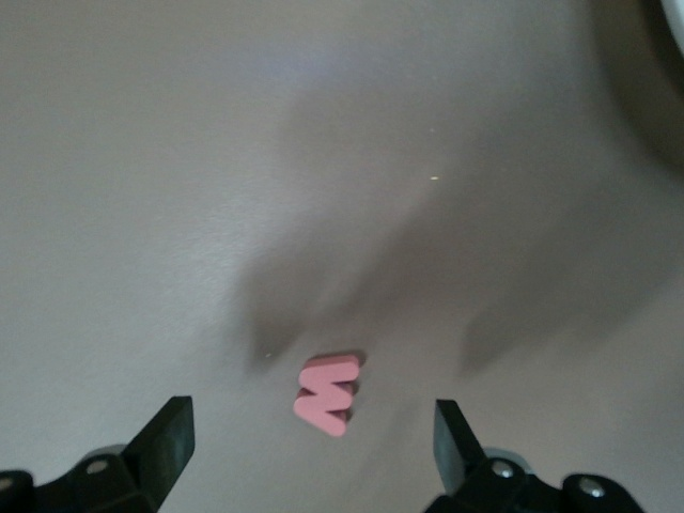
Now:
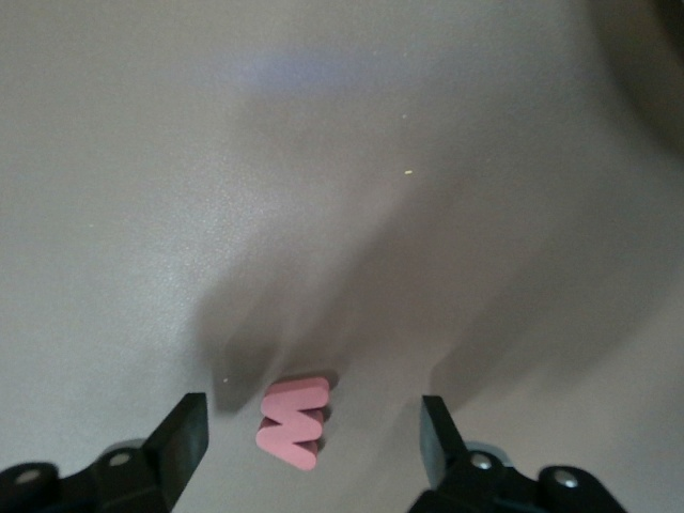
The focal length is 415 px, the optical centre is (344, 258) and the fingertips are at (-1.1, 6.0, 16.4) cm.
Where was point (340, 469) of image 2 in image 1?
[366, 437]
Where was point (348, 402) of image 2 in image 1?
[375, 377]
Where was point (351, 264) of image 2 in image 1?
[381, 256]
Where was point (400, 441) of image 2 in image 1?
[420, 415]
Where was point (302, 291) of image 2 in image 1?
[337, 279]
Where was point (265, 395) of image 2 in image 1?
[303, 369]
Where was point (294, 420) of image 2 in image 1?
[328, 391]
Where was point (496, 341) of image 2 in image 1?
[507, 327]
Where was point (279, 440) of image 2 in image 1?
[314, 409]
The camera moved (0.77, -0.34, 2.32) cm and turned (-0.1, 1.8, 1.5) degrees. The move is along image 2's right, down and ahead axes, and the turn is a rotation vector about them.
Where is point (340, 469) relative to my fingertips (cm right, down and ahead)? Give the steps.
Match in image 1: (366, 437)
Lens distortion: small
Without the rotation = (366, 437) rotated by (0.1, -1.8, -1.5) degrees = (358, 435)
Shift in y = 435 − 469 = -34 px
Pixels from centre = 435 − 258 = 177 px
Depth = (focal length × move down − pixels from centre × move ahead) ÷ shift = (415 × (-0.34) − 177 × 2.32) ÷ (-34) = (-141.1 − 410.64) ÷ (-34) = -551.74 ÷ (-34) = 16.2 cm
Right of the camera = (x − centre x) × depth ÷ focal length = (340 − 344) × 16.2 ÷ 415 = -0.2 cm
Down from the camera = (y − centre y) × depth ÷ focal length = (469 − 258) × 16.2 ÷ 415 = 8.2 cm
Offset = (right, down, depth) − fingertips = (-0.2, 8.2, 16.2) − (-1.1, 6.0, 16.4) = (0.9, 2.2, -0.2) cm
Is that point where the fingertips would close? no
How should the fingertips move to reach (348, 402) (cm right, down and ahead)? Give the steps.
Match in image 1: (375, 377)
Lens distortion: small
Without the rotation = (375, 377) rotated by (0.1, -1.8, -1.5) degrees = (365, 375)
Shift in y = 375 − 402 = -27 px
Pixels from centre = 375 − 258 = 117 px
Depth = (focal length × move down − pixels from centre × move ahead) ÷ shift = (415 × (-0.34) − 117 × 2.32) ÷ (-27) = (-141.1 − 271.44) ÷ (-27) = -412.54 ÷ (-27) = 15.3 cm
Right of the camera = (x − centre x) × depth ÷ focal length = (348 − 344) × 15.3 ÷ 415 = 0.1 cm
Down from the camera = (y − centre y) × depth ÷ focal length = (402 − 258) × 15.3 ÷ 415 = 5.3 cm
Offset = (right, down, depth) − fingertips = (0.1, 5.3, 15.3) − (-1.1, 6.0, 16.4) = (1.2, -0.7, -1.1) cm
Is that point where the fingertips would close? yes
